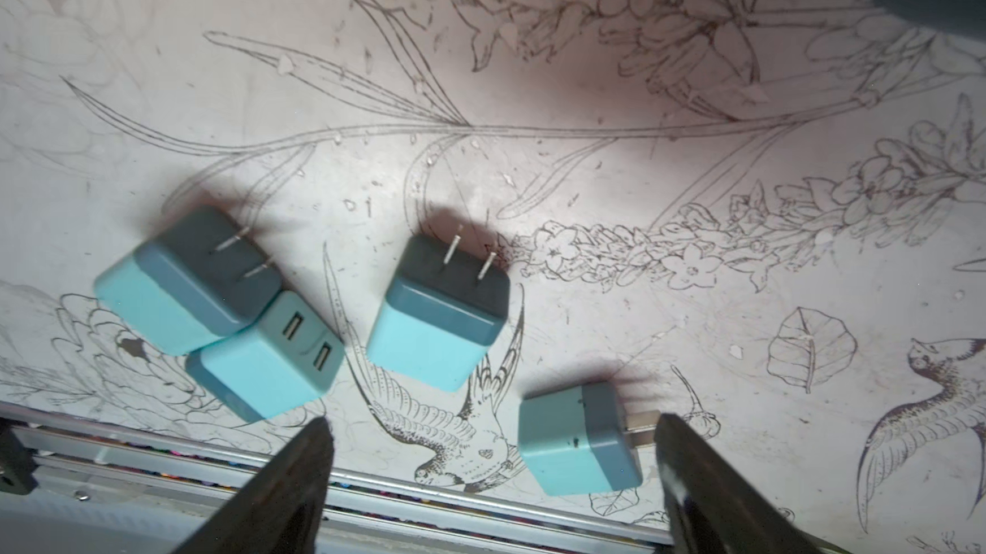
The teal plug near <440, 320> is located 1.6 inches from the end effector's fingertips.
